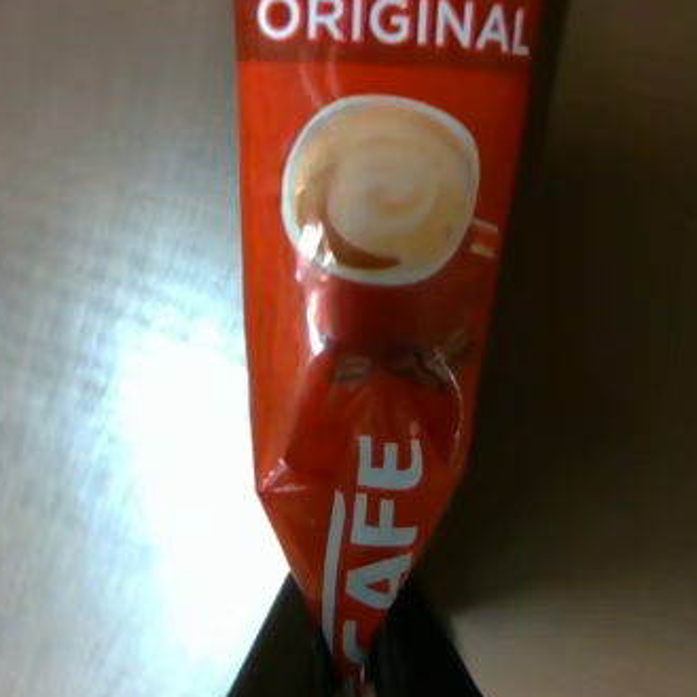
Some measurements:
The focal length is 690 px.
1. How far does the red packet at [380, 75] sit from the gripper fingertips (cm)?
7.1 centimetres
